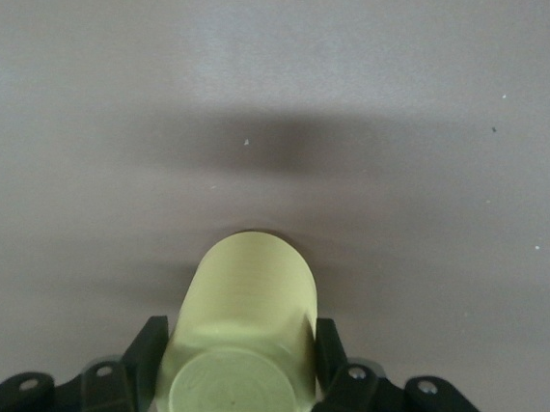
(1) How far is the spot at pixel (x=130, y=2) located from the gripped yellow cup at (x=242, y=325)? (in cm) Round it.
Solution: around 17 cm
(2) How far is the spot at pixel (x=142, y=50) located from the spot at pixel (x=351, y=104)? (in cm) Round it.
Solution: around 11 cm
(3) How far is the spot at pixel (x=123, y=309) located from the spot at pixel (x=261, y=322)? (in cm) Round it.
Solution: around 14 cm
